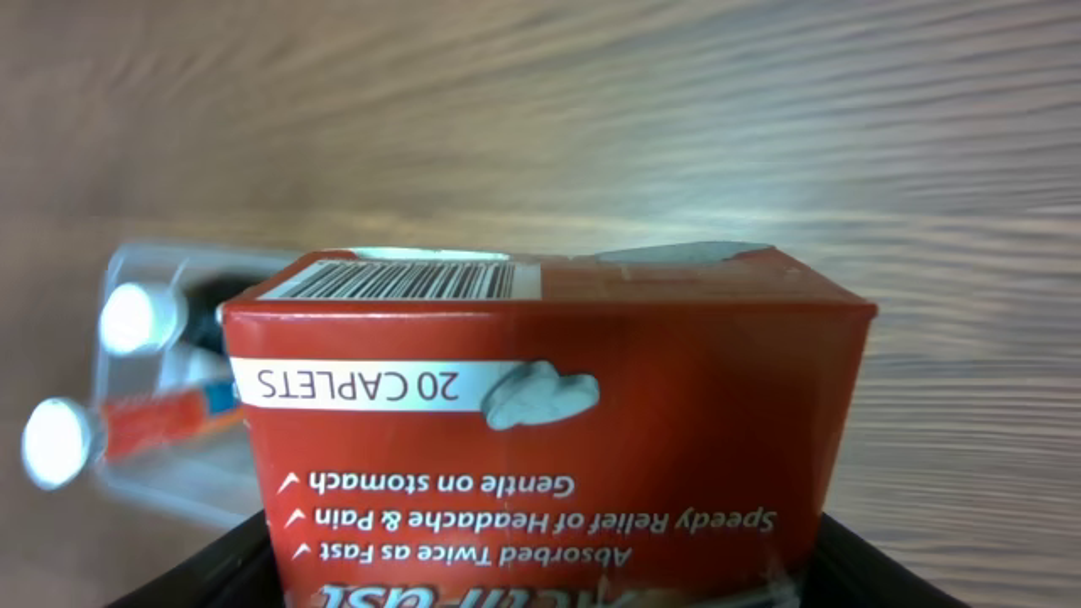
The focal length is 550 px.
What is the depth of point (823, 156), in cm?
28.6
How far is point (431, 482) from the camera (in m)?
0.060
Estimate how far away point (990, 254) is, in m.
0.266
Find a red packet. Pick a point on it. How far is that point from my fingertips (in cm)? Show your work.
Where the fingertips would meet: at (534, 503), depth ≈ 9.5 cm
Red packet: at (546, 424), depth ≈ 5.8 cm
Forward = object depth - fingertip depth = 5.8 - 9.5 = -3.7 cm
Right of the fingertips ≈ 0.1 cm
Down from the fingertips ≈ -2.2 cm
Distance = √(forward² + right² + down²) = √((-3.7)² + 0.1² + (-2.2)²) = 4.3 cm
